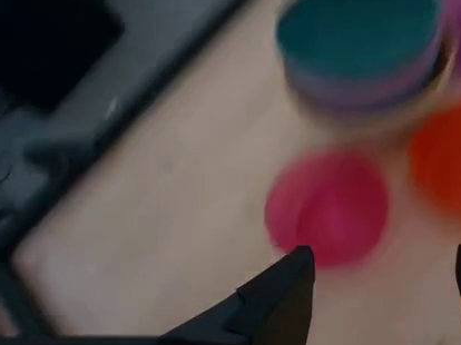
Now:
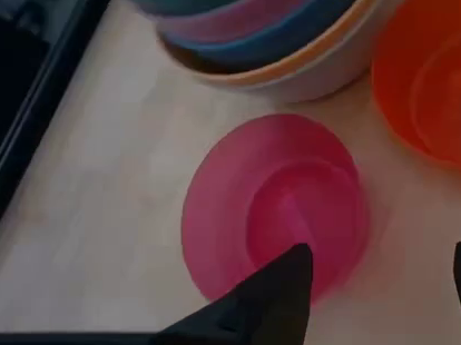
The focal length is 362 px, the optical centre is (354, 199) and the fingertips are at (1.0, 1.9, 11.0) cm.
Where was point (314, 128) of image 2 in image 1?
[364, 164]
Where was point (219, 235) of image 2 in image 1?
[285, 218]
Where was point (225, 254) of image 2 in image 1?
[285, 230]
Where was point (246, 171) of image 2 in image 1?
[310, 181]
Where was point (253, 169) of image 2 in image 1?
[315, 181]
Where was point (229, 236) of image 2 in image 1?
[290, 220]
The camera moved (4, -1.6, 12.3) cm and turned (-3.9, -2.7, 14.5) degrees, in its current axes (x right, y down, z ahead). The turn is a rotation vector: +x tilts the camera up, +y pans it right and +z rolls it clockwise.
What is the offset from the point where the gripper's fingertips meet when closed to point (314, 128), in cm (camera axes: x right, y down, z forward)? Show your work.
In image 1: (364, 164)
Lens distortion: small
With the camera's turn undone = (364, 164) rotated by (3.9, 2.7, -14.5) degrees = (369, 136)
Shift in x = 369 - 314 = 55 px
Pixels from centre = 369 - 354 = 15 px
Depth = (focal length * move right - pixels from centre * move ahead) / shift = (362 * 4 - 15 * 12.3) / 55 = (1448 - 184.5) / 55 = 1263.5 / 55 = 23.0 cm
Right of the camera = (x - centre x) * depth / focal length = (314 - 354) * 23.0 / 362 = -2.5 cm
Down from the camera = (y - centre y) * depth / focal length = (128 - 199) * 23.0 / 362 = -4.5 cm
From the fingertips = (right, down, depth) - fingertips = (-2.5, -4.5, 23.0) - (1.0, 1.9, 11.0) = (-3.5, -6.4, 12.0) cm
Between the fingers? no
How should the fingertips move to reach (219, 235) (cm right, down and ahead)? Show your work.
In image 1: (285, 218)
Lens distortion: small
With the camera's turn undone = (285, 218) rotated by (3.9, 2.7, -14.5) degrees = (306, 208)
Shift in x = 306 - 219 = 87 px
Pixels from centre = 306 - 354 = -48 px
Depth = (focal length * move right - pixels from centre * move ahead) / shift = (362 * 4 - (-48) * 12.3) / 87 = (1448 - (-590.4)) / 87 = 2038.4 / 87 = 23.4 cm
Right of the camera = (x - centre x) * depth / focal length = (219 - 354) * 23.4 / 362 = -8.7 cm
Down from the camera = (y - centre y) * depth / focal length = (235 - 199) * 23.4 / 362 = 2.3 cm
From the fingertips = (right, down, depth) - fingertips = (-8.7, 2.3, 23.4) - (1.0, 1.9, 11.0) = (-9.7, 0.4, 12.4) cm
Between the fingers? no
